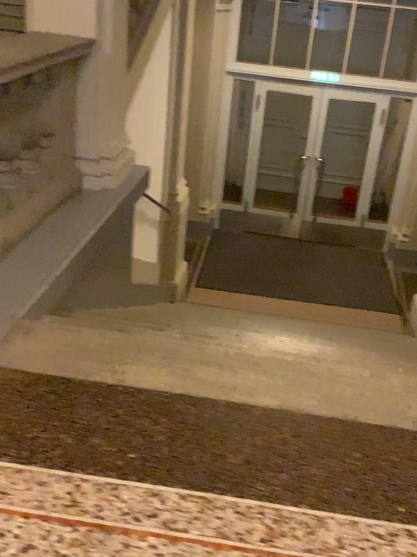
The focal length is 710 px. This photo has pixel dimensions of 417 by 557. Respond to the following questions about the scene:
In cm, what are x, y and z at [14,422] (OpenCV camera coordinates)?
(-60, 44, 224)

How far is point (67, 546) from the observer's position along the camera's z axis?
1820 millimetres

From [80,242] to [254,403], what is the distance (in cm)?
153

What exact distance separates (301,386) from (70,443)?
850 millimetres

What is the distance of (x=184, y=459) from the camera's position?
215 cm

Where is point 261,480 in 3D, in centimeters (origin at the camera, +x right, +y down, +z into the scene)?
(15, 59, 209)

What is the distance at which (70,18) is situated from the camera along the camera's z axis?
4037 millimetres

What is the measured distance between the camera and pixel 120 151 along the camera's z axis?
4.71 m

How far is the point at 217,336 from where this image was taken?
308cm

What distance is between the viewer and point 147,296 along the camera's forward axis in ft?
15.3

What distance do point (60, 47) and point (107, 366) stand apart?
1.91 meters

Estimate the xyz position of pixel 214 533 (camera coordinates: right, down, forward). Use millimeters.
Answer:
(16, 670, 1898)

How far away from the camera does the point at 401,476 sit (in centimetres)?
215

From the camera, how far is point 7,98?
138 inches

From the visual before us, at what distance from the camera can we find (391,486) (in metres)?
2.10
